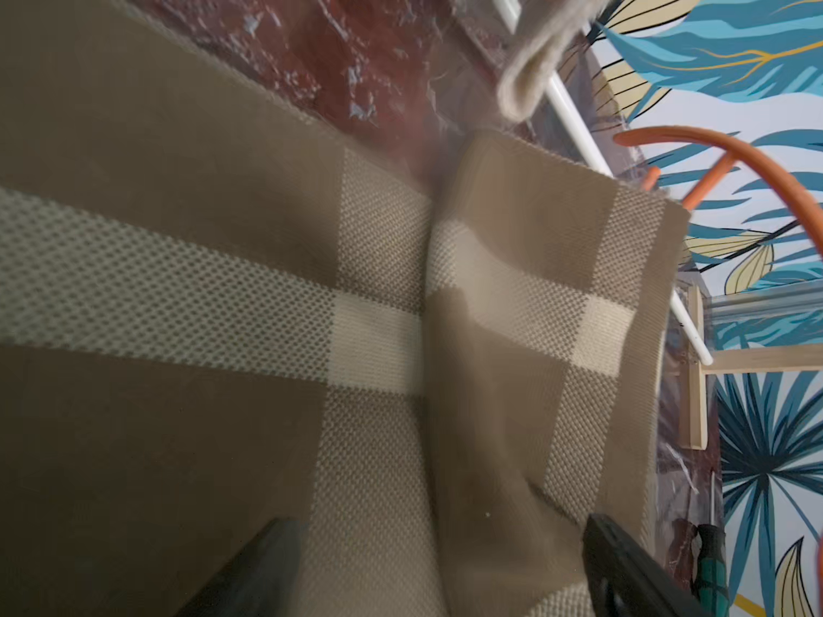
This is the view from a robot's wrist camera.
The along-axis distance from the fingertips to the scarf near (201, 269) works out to 37mm.
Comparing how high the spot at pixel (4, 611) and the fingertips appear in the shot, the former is lower.
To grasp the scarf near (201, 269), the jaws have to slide left.
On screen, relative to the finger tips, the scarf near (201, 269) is higher.
